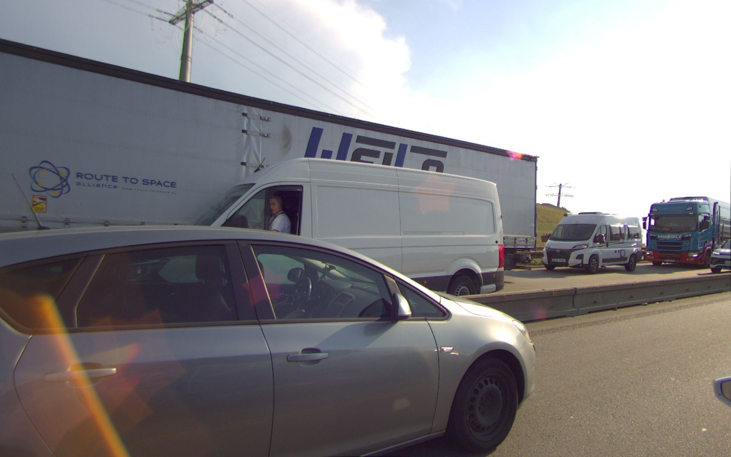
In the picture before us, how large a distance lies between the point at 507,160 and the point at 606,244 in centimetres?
795

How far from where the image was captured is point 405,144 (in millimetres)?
9512

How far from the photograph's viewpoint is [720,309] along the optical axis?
7720 mm

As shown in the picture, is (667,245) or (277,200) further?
(667,245)

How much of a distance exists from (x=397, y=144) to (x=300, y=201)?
4.44 metres

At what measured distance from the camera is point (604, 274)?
46.9 feet

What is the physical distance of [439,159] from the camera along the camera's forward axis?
9.97 meters

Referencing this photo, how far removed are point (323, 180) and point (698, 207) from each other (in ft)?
77.8

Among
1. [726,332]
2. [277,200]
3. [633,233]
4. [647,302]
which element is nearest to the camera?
[277,200]

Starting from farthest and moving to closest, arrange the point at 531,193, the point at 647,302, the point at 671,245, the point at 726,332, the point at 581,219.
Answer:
the point at 671,245, the point at 581,219, the point at 531,193, the point at 647,302, the point at 726,332

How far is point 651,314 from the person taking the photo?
7.10 metres

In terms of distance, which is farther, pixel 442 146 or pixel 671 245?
pixel 671 245

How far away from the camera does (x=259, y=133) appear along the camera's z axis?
7.56 meters

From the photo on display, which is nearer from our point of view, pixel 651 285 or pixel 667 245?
pixel 651 285

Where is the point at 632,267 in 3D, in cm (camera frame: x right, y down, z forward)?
(1243, 162, 1764)

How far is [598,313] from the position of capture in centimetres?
707

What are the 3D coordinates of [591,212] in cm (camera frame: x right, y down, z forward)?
(973, -77, 1638)

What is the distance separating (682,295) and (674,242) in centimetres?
1402

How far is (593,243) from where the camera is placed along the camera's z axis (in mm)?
15604

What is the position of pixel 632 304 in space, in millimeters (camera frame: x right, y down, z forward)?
(5763, 1539, 8161)

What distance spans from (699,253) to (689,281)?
1333cm

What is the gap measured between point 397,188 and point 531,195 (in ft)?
25.0

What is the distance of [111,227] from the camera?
222 cm
